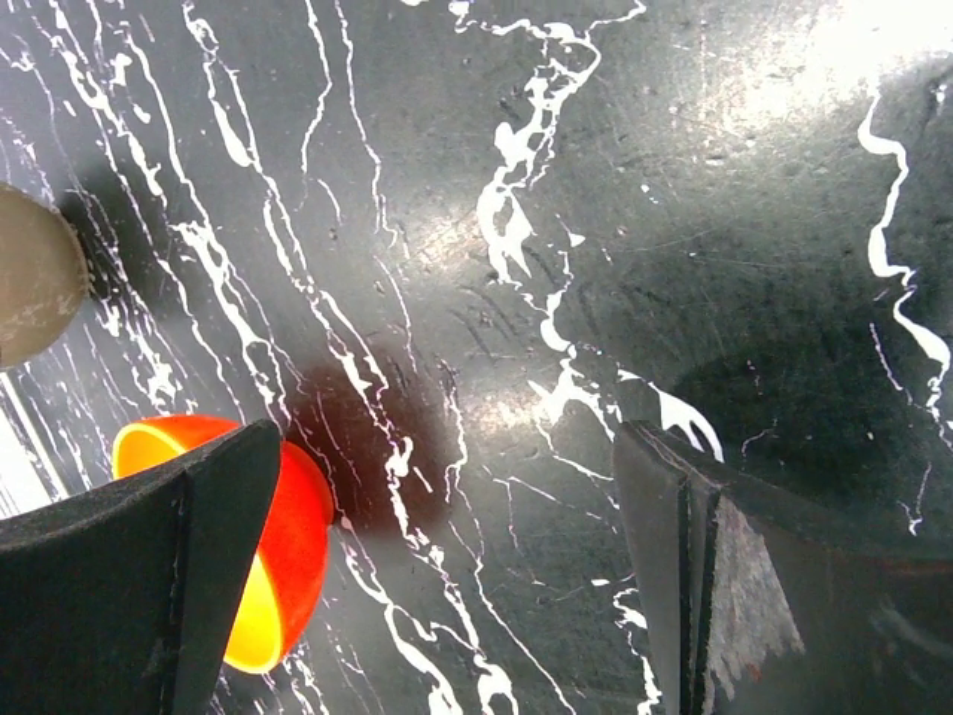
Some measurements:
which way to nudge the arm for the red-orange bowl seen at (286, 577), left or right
left
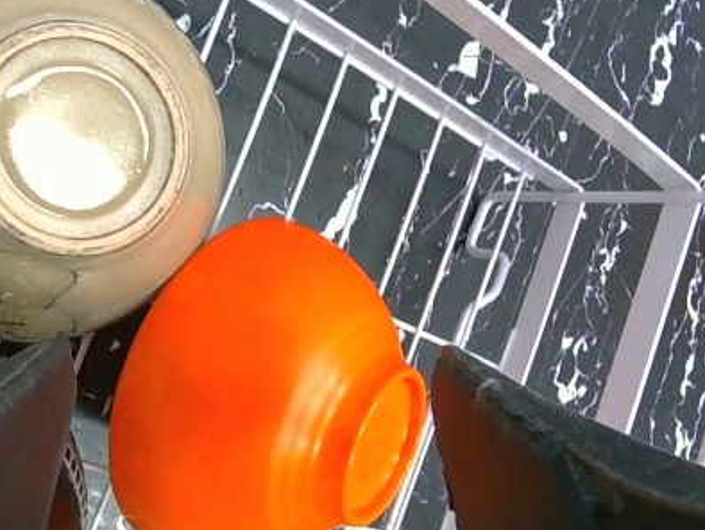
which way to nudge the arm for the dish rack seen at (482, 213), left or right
right
